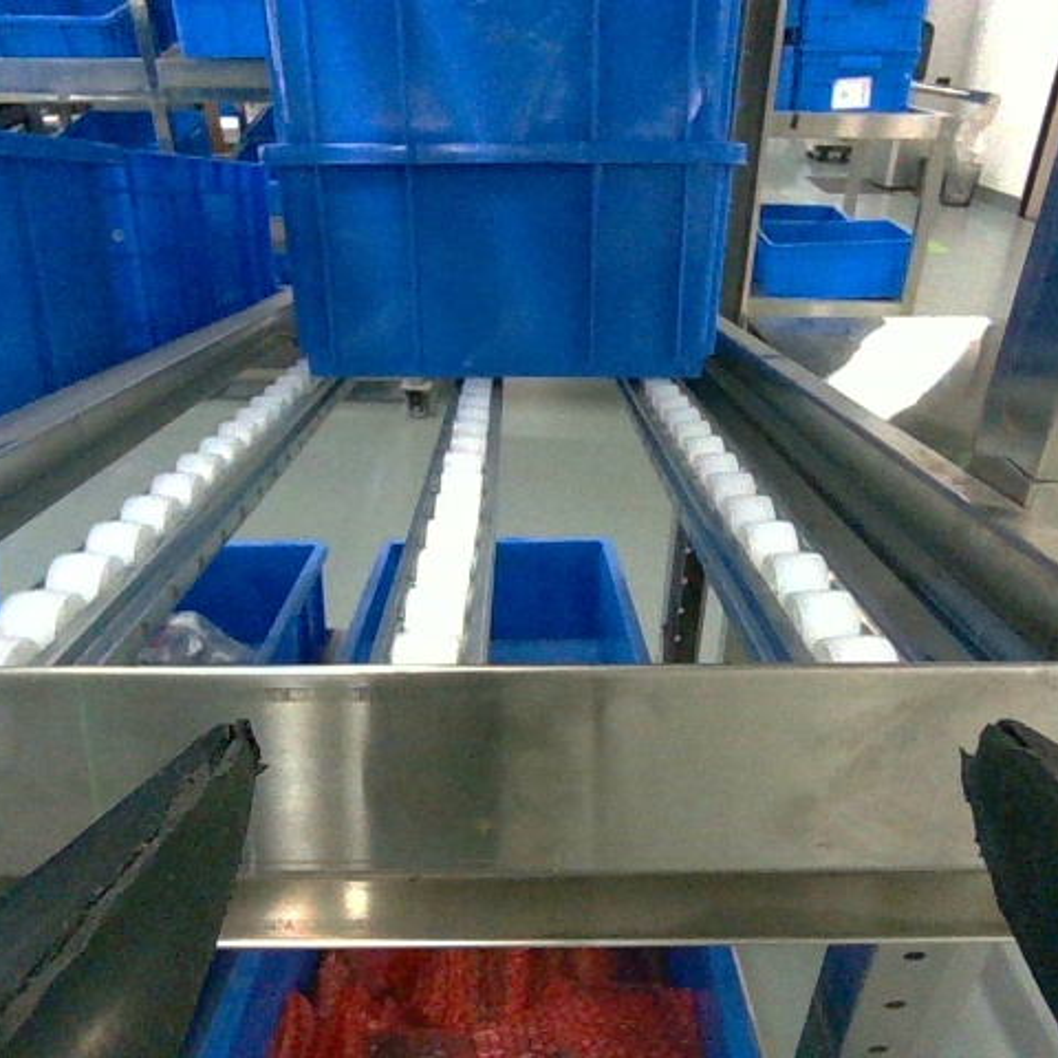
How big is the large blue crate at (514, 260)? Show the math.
True size ≈ 31.4 cm
Opposite edges: (292, 260), (719, 260)
Apparent size = 719 - 292 = 427 px
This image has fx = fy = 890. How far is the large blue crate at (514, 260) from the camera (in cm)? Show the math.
Distance from the camera = focal length · true size / apparent size = 890 · 31.4 / 427 = 65.4 cm
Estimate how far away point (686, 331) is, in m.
0.669
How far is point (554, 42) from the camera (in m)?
0.594
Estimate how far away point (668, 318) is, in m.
0.664
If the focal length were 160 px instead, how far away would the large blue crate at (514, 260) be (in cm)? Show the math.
Distance from the camera = focal length · true size / apparent size = 160 · 31.4 / 427 = 11.8 cm
